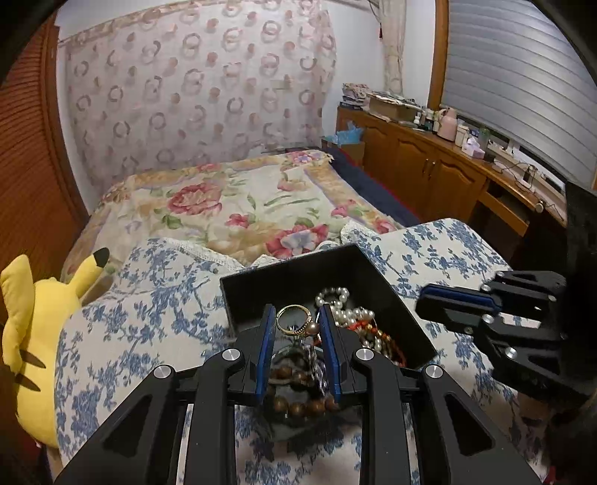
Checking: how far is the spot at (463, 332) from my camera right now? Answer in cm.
10.3
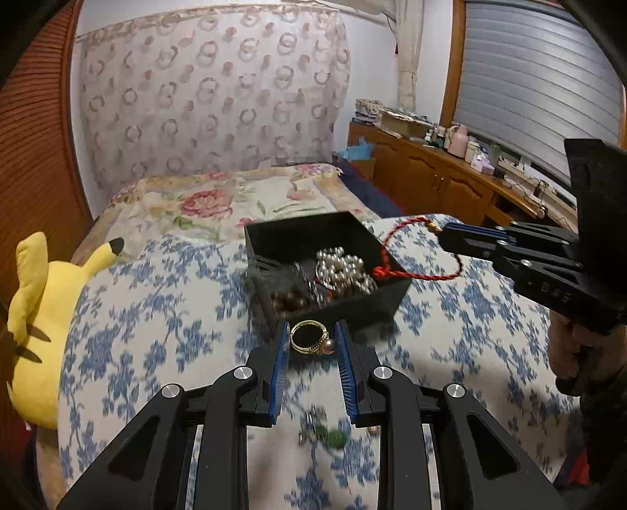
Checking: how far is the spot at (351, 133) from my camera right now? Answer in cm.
205.4
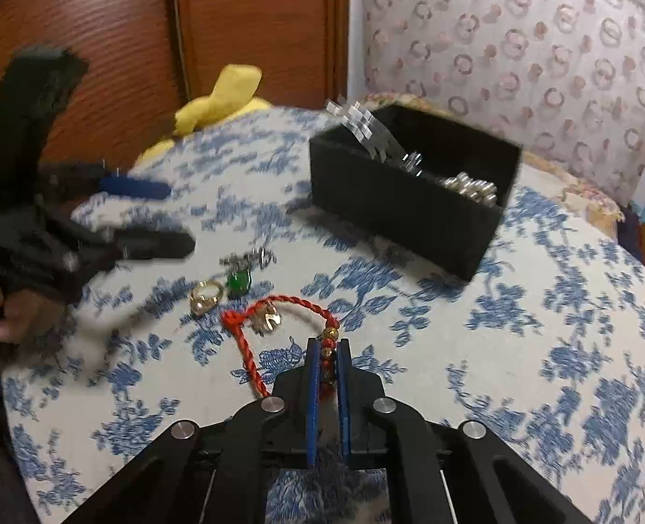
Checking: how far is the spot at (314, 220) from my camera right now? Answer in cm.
20.8
